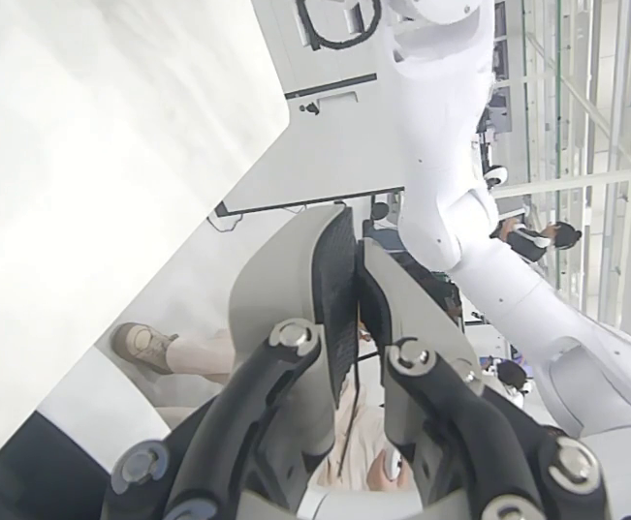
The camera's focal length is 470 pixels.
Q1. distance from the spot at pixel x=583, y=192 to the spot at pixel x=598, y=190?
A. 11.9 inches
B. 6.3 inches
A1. B

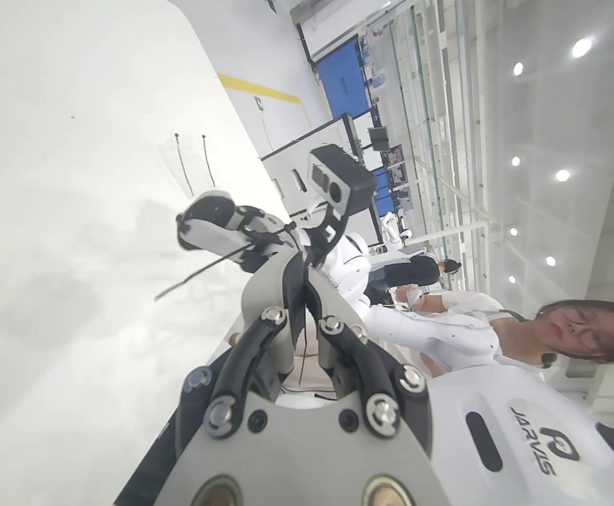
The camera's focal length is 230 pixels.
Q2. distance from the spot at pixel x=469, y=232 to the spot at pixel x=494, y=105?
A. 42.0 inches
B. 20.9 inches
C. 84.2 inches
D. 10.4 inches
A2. C

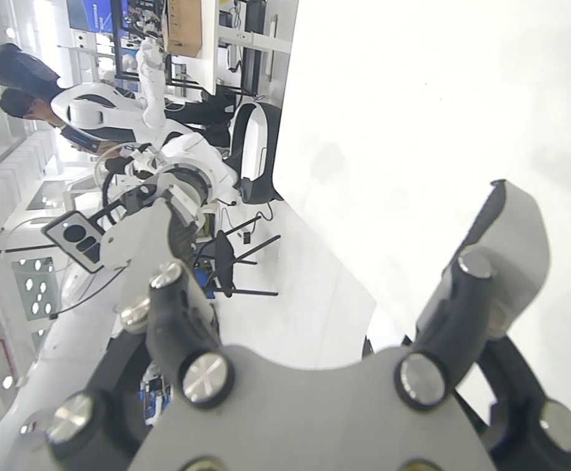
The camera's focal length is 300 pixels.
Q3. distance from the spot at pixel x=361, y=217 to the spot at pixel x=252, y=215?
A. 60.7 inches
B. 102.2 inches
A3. B

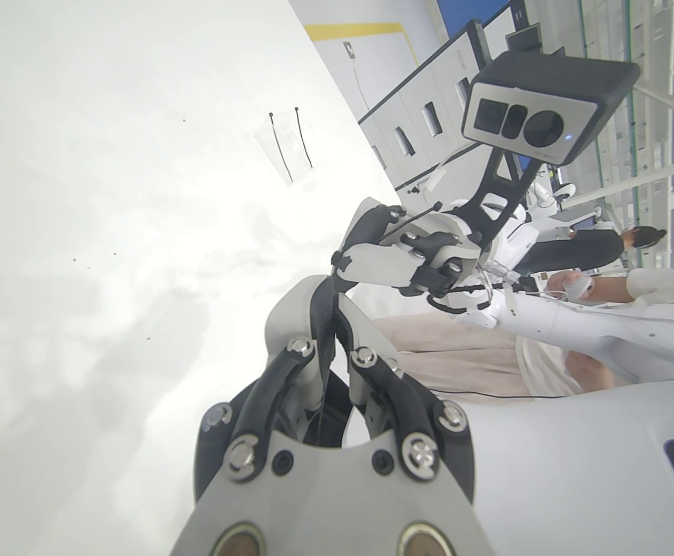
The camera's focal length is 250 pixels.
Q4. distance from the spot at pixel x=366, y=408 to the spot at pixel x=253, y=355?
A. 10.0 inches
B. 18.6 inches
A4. A

